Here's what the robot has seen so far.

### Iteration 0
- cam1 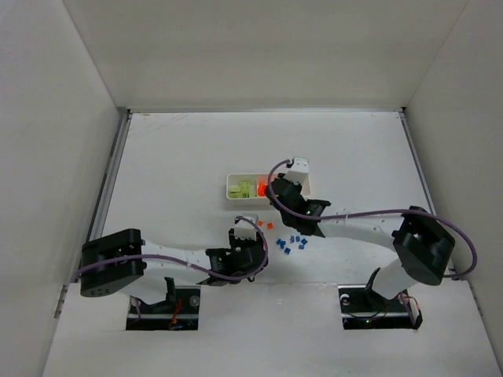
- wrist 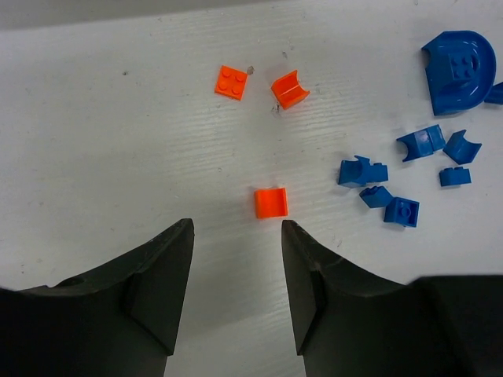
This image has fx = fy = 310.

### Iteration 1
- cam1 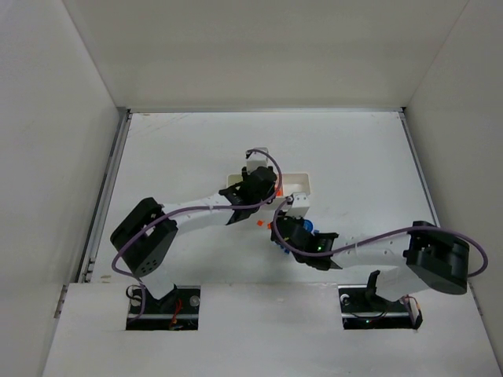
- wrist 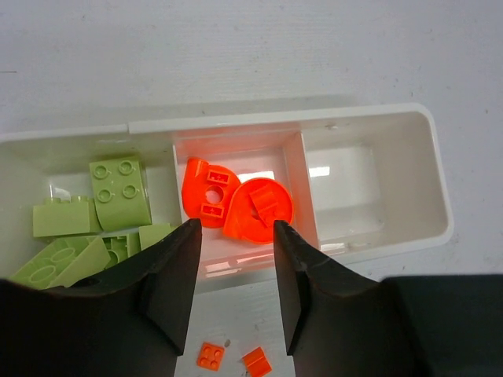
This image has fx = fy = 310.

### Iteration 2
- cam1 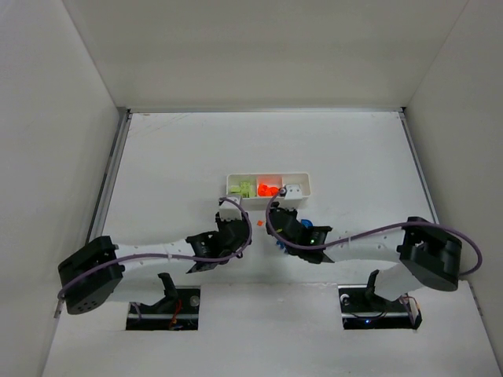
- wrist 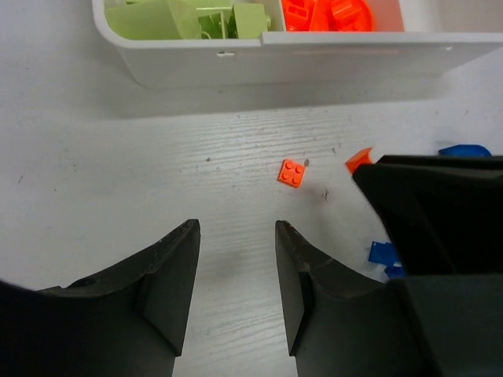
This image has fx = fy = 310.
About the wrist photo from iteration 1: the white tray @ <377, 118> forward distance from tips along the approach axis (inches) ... 3.5
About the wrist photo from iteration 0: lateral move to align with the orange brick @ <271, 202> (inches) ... 0.6 to the right
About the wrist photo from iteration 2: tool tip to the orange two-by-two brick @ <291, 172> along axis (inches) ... 2.6
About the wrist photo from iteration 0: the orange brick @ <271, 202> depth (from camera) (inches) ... 6.8
